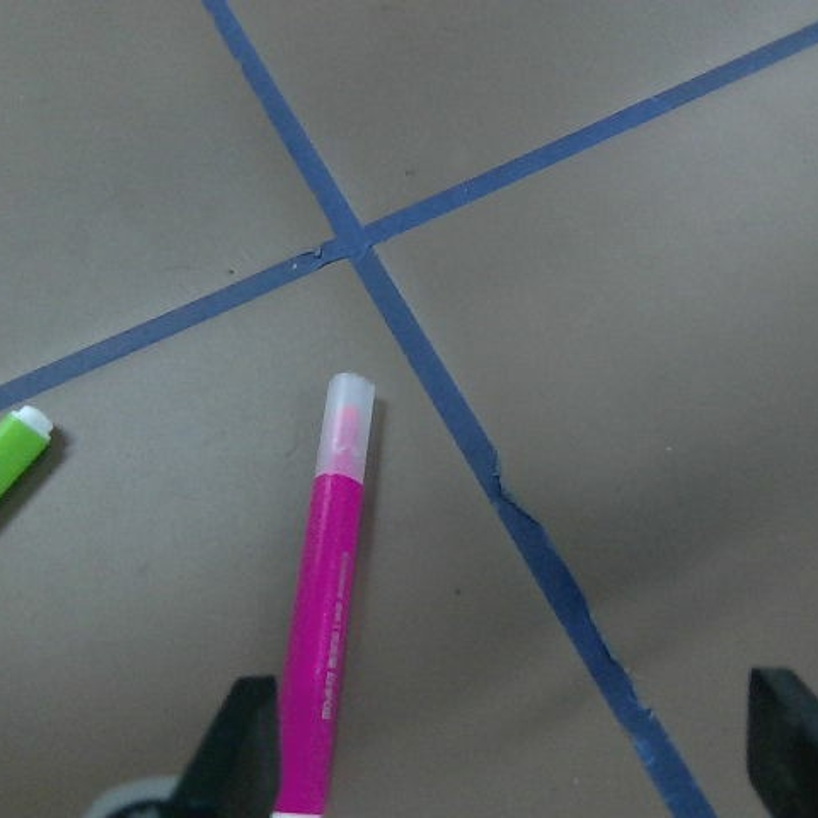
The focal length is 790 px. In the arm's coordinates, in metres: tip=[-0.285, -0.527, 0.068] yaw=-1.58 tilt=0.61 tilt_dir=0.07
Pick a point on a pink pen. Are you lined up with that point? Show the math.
Pink pen: pixel (319, 621)
Where the gripper would land if lowered vertically: (510, 737)
Error right in the picture ≈ -0.052 m
Error up in the picture ≈ 0.031 m
Picture right, in the arm's axes = (cos(yaw), sin(yaw)) = (cos(-1.58), sin(-1.58)) = (-0.009, -1.000)
Picture up, in the arm's axes = (-sin(yaw), cos(yaw)) = (1.000, -0.009)
Move = error right × picture right + error up × picture up = -0.052 × (-0.009, -1.000) + 0.031 × (1.000, -0.009) = (0.031, 0.052) m
Target = tip + move = (-0.285, -0.527) + (0.031, 0.052) = (-0.254, -0.475) m
Length of the move = √(0.031² + 0.052²) = 0.061 m
Lined up (within 0.02 m)? 0.061 ≥ 0.02, so no
